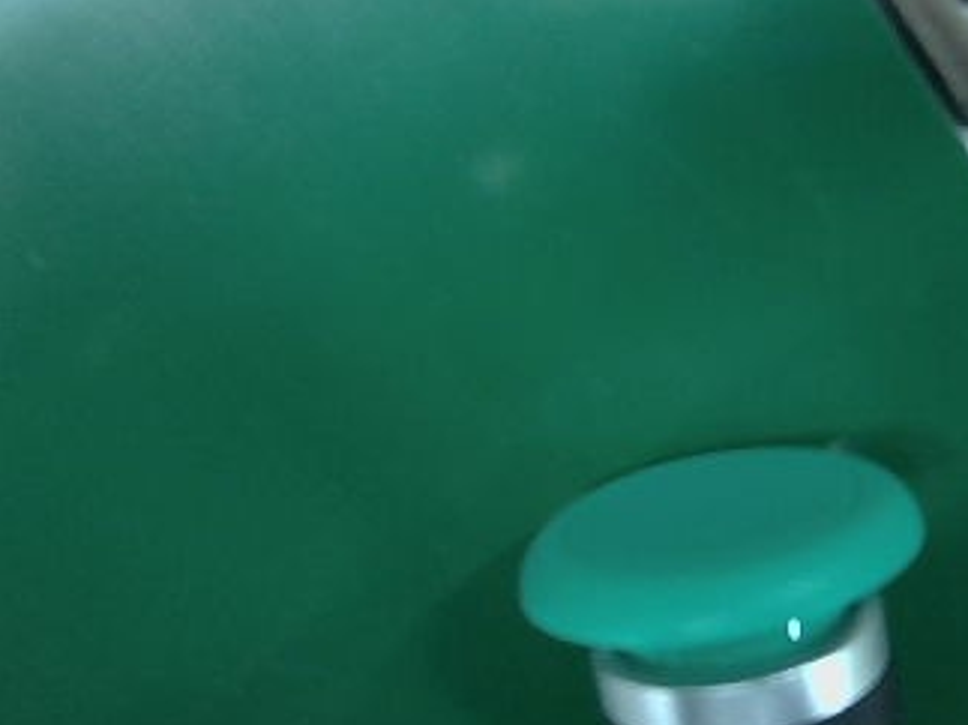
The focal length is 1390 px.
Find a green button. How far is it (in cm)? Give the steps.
Location: (717, 564)
Edges: (522, 603), (923, 530)
Apparent size = √((923 − 522)² + (603 − 530)²) = 408 px
True size ≈ 4.1 cm
Depth = focal length × true size / apparent size = 1390 × 4.1 / 408 = 14.0 cm
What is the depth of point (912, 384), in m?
0.150
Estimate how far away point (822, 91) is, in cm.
14.0
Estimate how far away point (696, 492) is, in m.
0.145
